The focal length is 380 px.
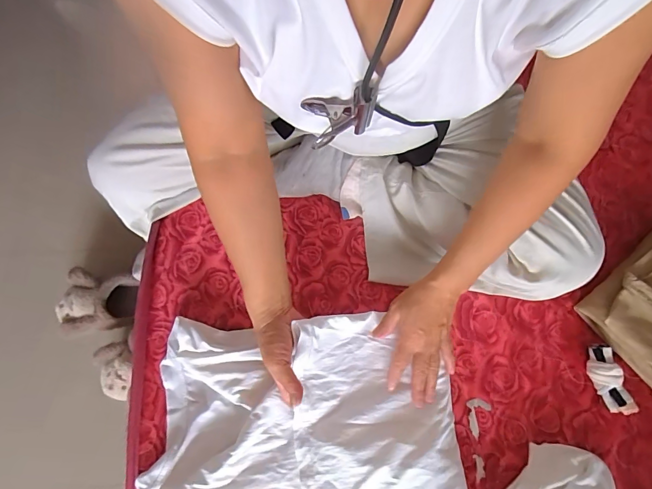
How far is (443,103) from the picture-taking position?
33.6 cm

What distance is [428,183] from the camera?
530 millimetres

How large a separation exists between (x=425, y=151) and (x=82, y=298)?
2.929ft

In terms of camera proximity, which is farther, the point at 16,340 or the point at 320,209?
the point at 16,340

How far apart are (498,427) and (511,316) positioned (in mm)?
155

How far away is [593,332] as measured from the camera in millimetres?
526

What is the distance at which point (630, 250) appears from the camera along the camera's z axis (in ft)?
1.762

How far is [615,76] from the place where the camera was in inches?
10.73

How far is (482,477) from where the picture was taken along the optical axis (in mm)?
489

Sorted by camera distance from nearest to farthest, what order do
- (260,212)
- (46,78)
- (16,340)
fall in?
(260,212), (16,340), (46,78)

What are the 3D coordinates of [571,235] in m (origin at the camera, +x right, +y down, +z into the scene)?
(0.301, -0.011, 0.449)

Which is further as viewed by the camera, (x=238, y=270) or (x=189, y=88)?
(x=238, y=270)

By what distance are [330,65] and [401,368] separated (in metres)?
0.369

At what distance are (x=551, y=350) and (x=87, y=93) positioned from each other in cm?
218.5

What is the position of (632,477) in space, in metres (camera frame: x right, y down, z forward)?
(0.401, 0.305, 0.474)

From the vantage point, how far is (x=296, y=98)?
34.7cm

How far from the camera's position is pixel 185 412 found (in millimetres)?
518

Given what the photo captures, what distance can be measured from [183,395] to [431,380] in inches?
13.09

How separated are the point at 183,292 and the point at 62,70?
183.9 centimetres

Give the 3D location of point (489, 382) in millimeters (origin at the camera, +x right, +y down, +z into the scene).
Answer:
(233, 197, 528)

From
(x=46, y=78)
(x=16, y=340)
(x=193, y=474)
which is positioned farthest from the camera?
(x=46, y=78)

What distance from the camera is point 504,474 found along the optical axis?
485 mm
